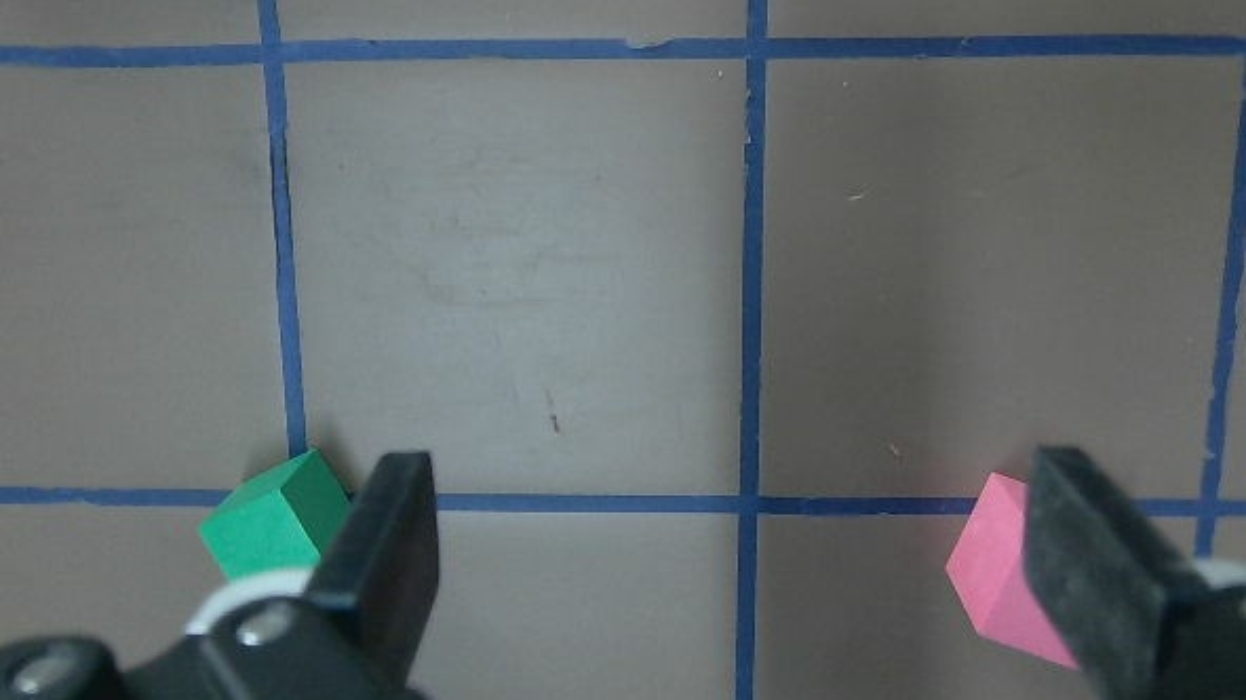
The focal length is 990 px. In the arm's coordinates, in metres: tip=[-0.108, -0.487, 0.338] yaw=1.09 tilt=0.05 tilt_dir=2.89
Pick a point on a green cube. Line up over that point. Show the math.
Green cube: at (277, 523)
Spot straight below the gripper: (705, 204)
Gap right in the picture ≈ -0.208 m
Gap up in the picture ≈ -0.148 m
Picture right, in the arm's axes = (cos(yaw), sin(yaw)) = (cos(1.09), sin(1.09)) = (0.462, 0.887)
Picture up, in the arm's axes = (-sin(yaw), cos(yaw)) = (-0.887, 0.462)
Move = gap right × picture right + gap up × picture up = -0.208 × (0.462, 0.887) + (-0.148) × (-0.887, 0.462) = (0.035, -0.253) m
Goal = tip + move = (-0.108, -0.487) + (0.035, -0.253) = (-0.073, -0.740) m
Distance to move = √(0.035² + (-0.253)²) = 0.255 m
Lined up before the move (within 0.02 m)? 0.255 ≥ 0.02, so no
